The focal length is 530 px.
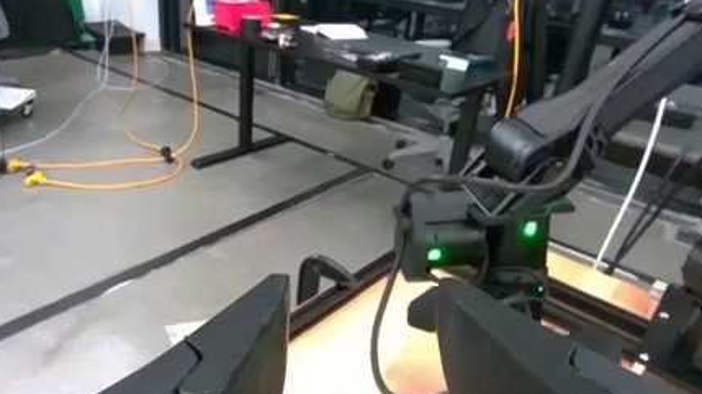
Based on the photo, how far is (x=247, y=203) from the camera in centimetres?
270.7

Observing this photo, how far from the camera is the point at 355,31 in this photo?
2734mm

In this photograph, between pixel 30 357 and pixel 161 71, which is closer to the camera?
pixel 30 357

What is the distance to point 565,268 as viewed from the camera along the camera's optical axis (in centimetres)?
80.4

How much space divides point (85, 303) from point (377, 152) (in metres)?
2.174

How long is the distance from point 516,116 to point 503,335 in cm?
41.4

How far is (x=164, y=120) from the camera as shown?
143.05 inches

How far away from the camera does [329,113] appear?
164.28 inches

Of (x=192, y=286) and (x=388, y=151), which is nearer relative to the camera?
(x=192, y=286)

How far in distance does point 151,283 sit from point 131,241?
335 mm

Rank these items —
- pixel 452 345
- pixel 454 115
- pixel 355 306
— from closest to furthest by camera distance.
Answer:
pixel 452 345, pixel 355 306, pixel 454 115

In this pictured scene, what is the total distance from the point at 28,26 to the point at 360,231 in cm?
369.7

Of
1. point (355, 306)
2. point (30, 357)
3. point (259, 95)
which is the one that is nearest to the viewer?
point (355, 306)

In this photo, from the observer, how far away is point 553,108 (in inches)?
17.78

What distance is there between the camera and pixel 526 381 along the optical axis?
7.1 cm

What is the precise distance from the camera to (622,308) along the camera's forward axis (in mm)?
726

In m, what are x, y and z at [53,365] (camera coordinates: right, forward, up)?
(-0.933, 1.576, -0.528)

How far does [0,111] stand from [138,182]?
3.674ft

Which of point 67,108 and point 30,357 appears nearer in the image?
point 30,357

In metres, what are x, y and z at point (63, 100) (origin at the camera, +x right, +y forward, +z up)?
(-2.124, 3.752, 0.713)

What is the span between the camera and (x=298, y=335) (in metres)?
0.598

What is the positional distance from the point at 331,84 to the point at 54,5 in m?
2.581

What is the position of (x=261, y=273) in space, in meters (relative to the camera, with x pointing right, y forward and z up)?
(-0.376, 2.168, -0.318)
